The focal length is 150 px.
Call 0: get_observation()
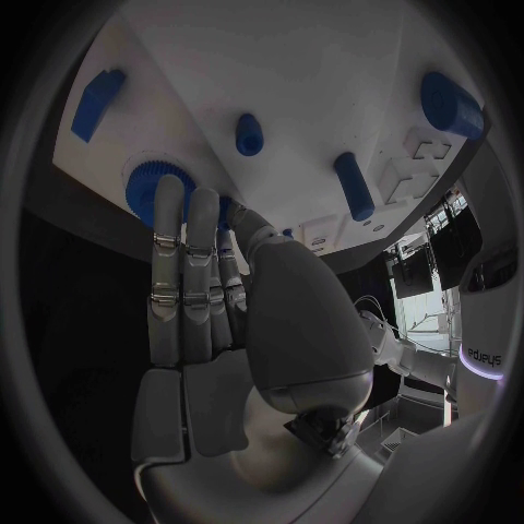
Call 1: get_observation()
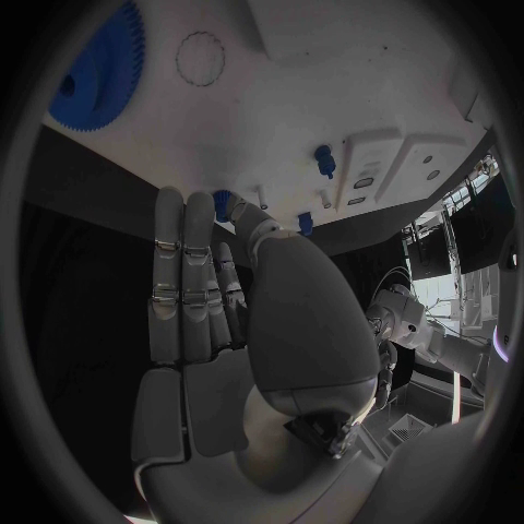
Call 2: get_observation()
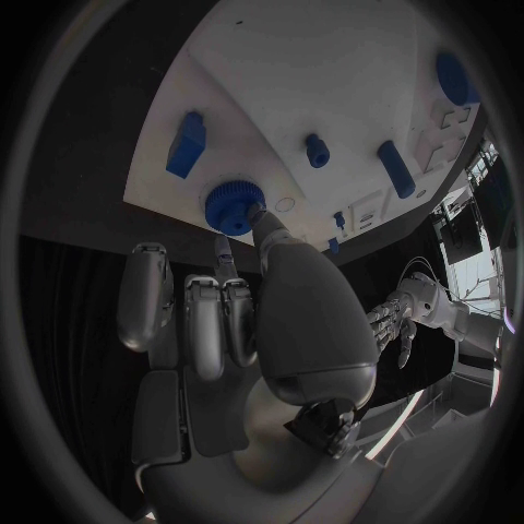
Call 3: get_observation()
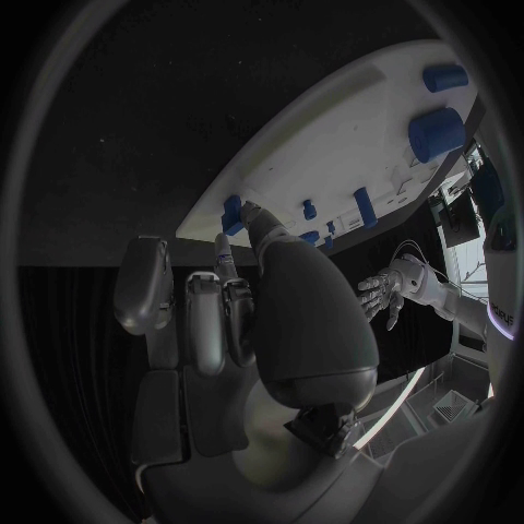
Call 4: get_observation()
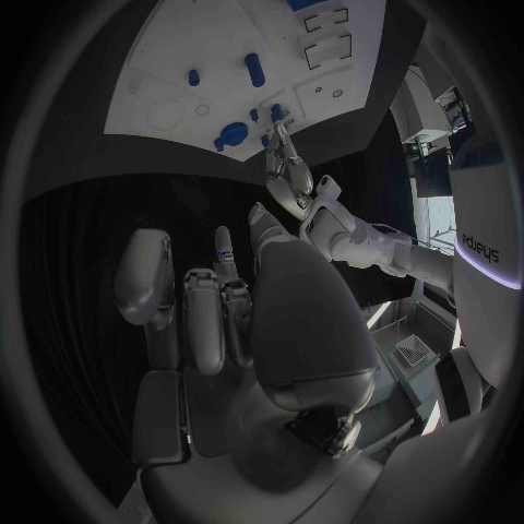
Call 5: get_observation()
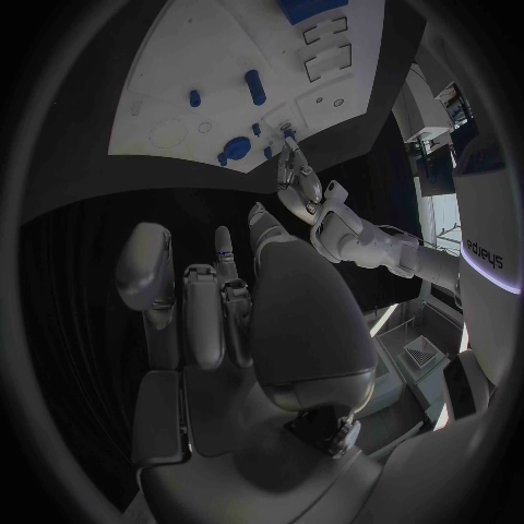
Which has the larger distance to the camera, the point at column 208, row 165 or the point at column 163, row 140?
The point at column 208, row 165, by depth.
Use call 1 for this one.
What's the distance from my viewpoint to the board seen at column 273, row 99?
0.063m from the camera.
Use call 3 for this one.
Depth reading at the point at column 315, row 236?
0.294m.
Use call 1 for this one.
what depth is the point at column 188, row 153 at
Looks like 0.085m.
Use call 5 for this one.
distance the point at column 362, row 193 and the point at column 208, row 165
Best guess: 1.260m.
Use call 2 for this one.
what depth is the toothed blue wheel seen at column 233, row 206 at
Somewhere near 0.121m.
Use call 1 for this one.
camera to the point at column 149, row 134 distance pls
0.062m from the camera.
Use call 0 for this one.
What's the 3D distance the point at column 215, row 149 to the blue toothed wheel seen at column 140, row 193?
0.065m or so.
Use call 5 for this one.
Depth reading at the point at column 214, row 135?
Depth: 0.231m.
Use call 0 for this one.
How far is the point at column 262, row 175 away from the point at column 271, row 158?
Roughly 0.015m.
